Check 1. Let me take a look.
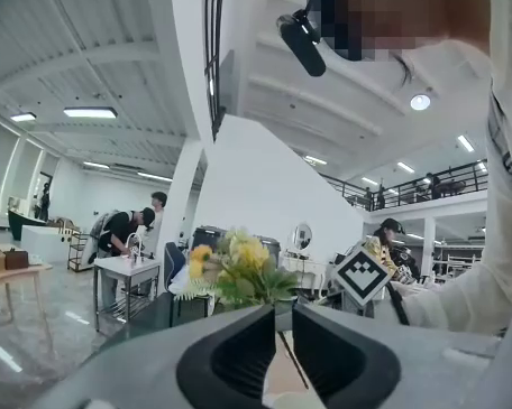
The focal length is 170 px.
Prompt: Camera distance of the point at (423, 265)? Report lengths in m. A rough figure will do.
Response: 2.9 metres.

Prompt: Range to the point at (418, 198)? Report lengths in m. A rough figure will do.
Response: 4.1 metres.

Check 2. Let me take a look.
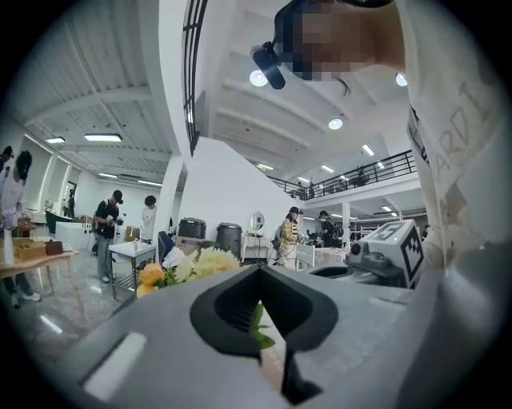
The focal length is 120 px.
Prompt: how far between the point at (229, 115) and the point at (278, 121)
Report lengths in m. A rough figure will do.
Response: 2.3 metres.

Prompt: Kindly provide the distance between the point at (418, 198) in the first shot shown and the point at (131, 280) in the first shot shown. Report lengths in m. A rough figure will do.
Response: 7.2 metres.

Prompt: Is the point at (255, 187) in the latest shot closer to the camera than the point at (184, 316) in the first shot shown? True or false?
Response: False.

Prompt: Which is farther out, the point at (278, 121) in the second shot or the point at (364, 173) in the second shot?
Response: The point at (278, 121) in the second shot.

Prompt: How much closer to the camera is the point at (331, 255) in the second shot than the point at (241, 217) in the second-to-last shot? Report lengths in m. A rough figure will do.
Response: 2.0 metres.

